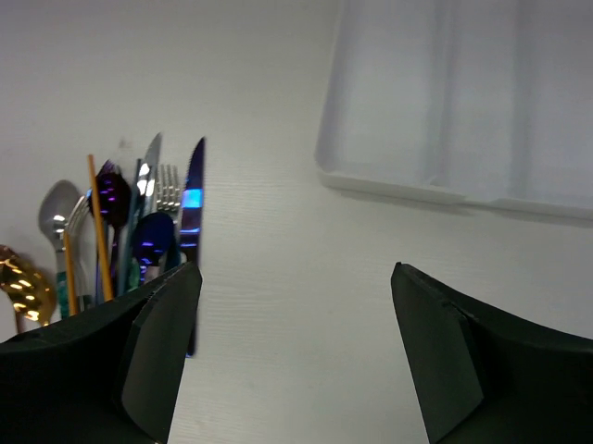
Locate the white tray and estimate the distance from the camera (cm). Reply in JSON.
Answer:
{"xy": [464, 92], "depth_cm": 35.3}

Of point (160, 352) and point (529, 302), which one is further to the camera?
point (529, 302)

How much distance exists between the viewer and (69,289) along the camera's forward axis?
34.8 centimetres

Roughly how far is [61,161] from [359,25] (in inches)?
13.51

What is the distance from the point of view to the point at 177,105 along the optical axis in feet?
1.248

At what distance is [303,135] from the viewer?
36.3 centimetres

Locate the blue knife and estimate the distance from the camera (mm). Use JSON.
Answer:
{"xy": [193, 203], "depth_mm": 362}

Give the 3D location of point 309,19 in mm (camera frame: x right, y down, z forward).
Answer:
(18, -213, 383)

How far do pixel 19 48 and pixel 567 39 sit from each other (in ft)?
1.903

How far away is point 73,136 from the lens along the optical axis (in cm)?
38.6

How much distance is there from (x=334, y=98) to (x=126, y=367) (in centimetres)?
32.8

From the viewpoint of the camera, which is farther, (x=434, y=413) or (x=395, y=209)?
(x=395, y=209)

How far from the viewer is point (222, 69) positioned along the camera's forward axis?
1.255ft

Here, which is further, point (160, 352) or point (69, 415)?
point (160, 352)

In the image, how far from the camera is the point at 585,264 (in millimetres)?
321

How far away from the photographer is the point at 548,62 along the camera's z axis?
1.147ft

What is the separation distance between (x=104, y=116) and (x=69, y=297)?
0.190 metres

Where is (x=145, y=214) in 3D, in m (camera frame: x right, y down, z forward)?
(-0.148, -0.006, 0.363)

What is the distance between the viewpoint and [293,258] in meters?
0.345
